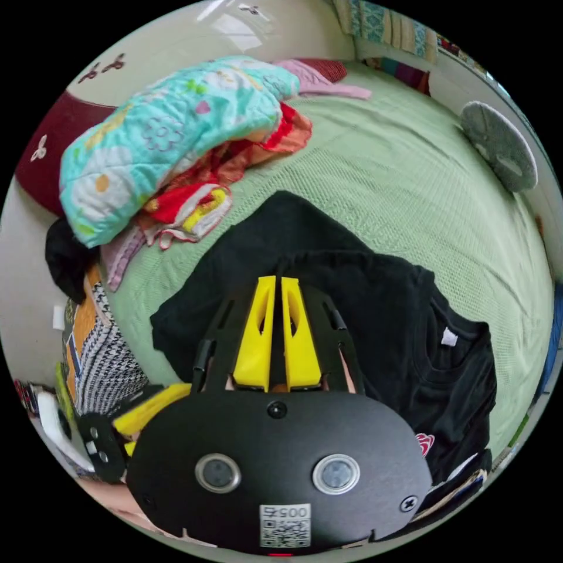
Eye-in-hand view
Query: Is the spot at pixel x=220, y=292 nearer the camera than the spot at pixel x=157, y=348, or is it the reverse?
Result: the spot at pixel x=220, y=292
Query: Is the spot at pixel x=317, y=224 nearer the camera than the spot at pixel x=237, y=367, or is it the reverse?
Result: the spot at pixel x=237, y=367
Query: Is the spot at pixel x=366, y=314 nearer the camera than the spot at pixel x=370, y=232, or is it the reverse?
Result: the spot at pixel x=366, y=314
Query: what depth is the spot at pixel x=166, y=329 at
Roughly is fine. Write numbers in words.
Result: nineteen centimetres
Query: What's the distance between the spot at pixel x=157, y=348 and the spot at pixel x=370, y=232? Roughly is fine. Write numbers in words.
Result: thirty-nine centimetres
